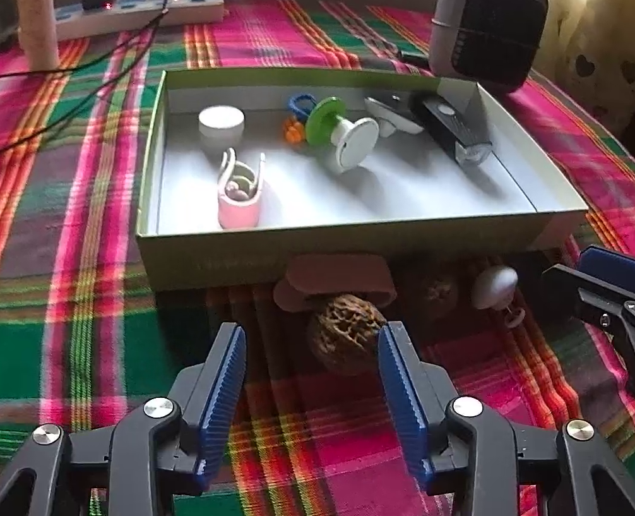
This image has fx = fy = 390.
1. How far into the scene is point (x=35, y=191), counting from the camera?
18.2 cm
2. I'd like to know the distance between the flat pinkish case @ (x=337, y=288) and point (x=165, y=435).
9.0 cm
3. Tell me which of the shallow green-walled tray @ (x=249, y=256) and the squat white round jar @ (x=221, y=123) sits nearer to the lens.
the shallow green-walled tray
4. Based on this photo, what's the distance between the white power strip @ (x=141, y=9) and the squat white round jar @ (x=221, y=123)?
26.6 cm
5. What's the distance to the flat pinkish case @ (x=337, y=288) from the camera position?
14.9 cm
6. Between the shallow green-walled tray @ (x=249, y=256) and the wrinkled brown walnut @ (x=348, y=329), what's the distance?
4.7 cm
